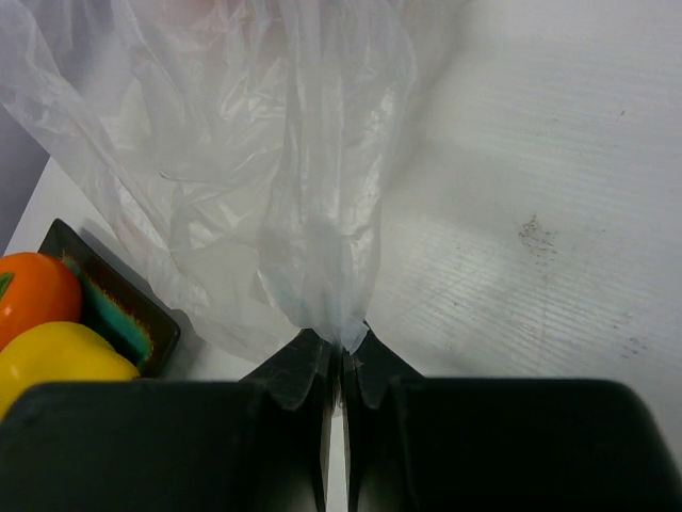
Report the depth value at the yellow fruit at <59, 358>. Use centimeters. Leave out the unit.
23.2
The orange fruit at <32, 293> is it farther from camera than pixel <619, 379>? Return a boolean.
true
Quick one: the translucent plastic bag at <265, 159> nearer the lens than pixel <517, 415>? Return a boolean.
false
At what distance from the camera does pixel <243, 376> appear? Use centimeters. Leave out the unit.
8.3
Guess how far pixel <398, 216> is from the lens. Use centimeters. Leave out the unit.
22.4
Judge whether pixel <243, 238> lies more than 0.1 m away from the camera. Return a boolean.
true
